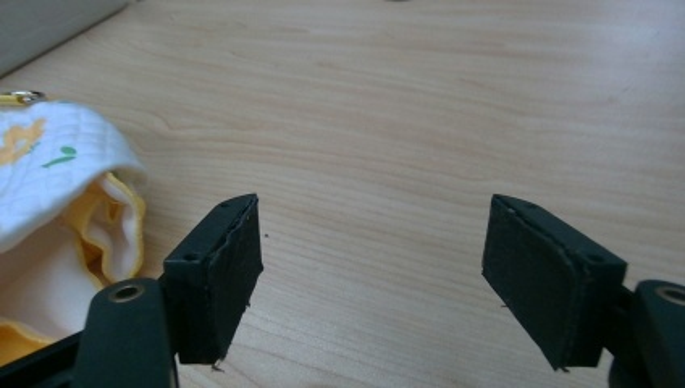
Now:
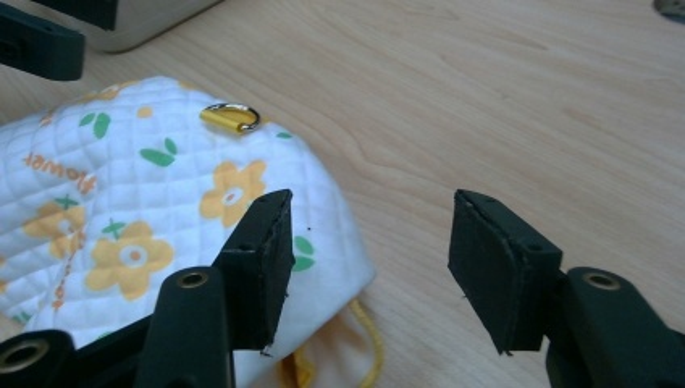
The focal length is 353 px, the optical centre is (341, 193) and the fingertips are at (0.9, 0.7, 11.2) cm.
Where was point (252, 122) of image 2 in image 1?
[33, 95]
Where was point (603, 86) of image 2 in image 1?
[344, 44]
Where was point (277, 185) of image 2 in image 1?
[53, 128]
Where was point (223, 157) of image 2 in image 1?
[11, 124]
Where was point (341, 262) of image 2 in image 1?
[98, 155]
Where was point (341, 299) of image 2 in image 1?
[94, 171]
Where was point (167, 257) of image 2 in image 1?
out of view
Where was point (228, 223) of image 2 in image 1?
[14, 163]
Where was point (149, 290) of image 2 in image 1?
out of view
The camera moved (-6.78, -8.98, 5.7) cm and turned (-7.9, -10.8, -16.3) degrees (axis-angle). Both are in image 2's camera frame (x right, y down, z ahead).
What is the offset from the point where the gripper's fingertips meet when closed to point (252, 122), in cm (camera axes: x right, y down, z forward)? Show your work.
Match in image 1: (33, 95)
Lens distortion: small
Corrected for the turn = (33, 95) rotated by (7.9, 10.8, 16.3) degrees = (162, -13)
Disparity in y = -13 − 122 = -135 px
Pixels from centre = -13 − 193 = -206 px
Depth = (focal length × move down − pixels from centre × move ahead) / disparity = (353 × (-8.98) − (-206) × 5.7) / (-135) = (-3169.94 − (-1174.2)) / (-135) = -1995.74 / (-135) = 14.8 cm
Right of the camera = (x − centre x) × depth / focal length = (252 − 341) × 14.8 / 353 = -3.7 cm
Down from the camera = (y − centre y) × depth / focal length = (122 − 193) × 14.8 / 353 = -3.0 cm
Offset = (right, down, depth) − fingertips = (-3.7, -3.0, 14.8) − (0.9, 0.7, 11.2) = (-4.6, -3.7, 3.6) cm
Between the fingers? no
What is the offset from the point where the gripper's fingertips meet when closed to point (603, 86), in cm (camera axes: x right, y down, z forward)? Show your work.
Match in image 1: (344, 44)
Lens distortion: small
Corrected for the turn = (344, 44) rotated by (7.9, 10.8, 16.3) degrees = (467, -5)
Disparity in x = 467 − 603 = -136 px
Pixels from centre = 467 − 341 = 126 px
Depth = (focal length × move right − pixels from centre × move ahead) / disparity = (353 × (-6.78) − 126 × 5.7) / (-136) = (-2393.34 − 718.2) / (-136) = -3111.54 / (-136) = 22.9 cm
Right of the camera ≈ 17.2 cm
Down from the camera ≈ -7.0 cm
Offset = (right, down, depth) − fingertips = (17.2, -7.0, 22.9) − (0.9, 0.7, 11.2) = (16.3, -7.7, 11.7) cm
Between the fingers? no
